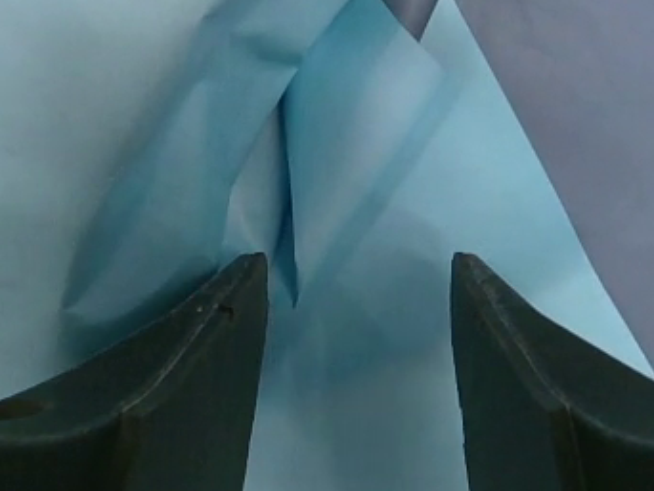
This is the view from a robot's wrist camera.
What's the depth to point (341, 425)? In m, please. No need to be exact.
About 0.18m from the camera.

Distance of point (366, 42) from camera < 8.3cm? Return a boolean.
False

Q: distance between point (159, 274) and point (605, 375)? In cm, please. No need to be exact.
~8cm

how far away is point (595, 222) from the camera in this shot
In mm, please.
169mm from the camera.

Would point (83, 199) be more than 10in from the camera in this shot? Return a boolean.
False

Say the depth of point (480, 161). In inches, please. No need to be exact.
About 6in from the camera.

